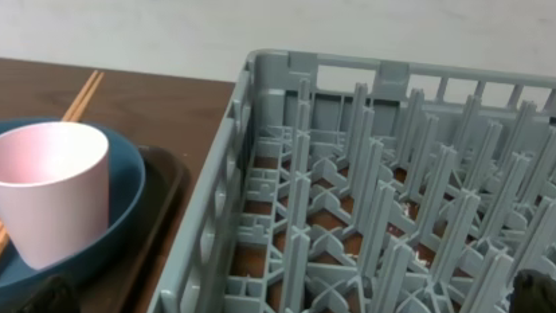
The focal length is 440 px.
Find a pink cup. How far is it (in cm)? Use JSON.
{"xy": [42, 165], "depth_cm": 30.4}
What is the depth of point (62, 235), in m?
0.272
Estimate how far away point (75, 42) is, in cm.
59.6
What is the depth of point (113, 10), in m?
0.569
